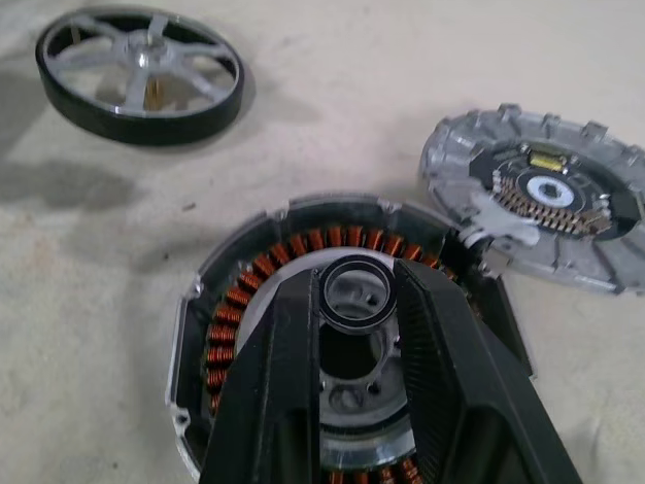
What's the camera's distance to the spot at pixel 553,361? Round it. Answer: roughly 12 cm
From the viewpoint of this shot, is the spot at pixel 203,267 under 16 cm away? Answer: yes
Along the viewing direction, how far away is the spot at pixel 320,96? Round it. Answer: roughly 18 cm
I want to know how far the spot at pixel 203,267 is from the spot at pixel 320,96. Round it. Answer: roughly 11 cm
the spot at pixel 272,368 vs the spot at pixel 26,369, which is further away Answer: the spot at pixel 26,369
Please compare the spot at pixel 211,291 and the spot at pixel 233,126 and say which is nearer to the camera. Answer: the spot at pixel 211,291
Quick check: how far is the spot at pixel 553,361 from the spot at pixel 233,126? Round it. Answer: roughly 14 cm
